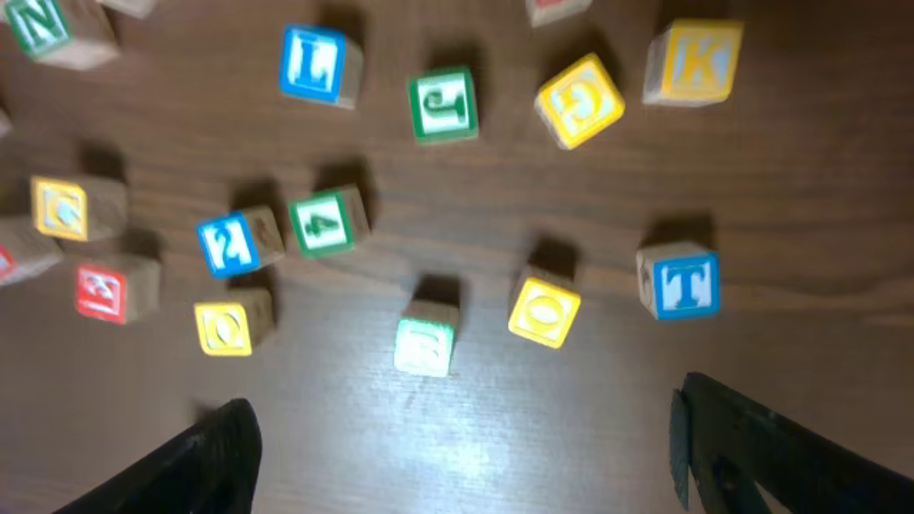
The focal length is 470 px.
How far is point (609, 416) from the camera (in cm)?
27.8
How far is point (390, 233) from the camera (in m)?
0.267
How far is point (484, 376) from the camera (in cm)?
28.0
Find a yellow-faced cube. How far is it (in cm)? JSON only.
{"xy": [233, 316], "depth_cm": 25.6}
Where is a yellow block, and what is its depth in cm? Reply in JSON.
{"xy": [547, 304], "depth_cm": 23.4}
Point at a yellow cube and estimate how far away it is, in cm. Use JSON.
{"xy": [579, 100], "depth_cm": 21.1}
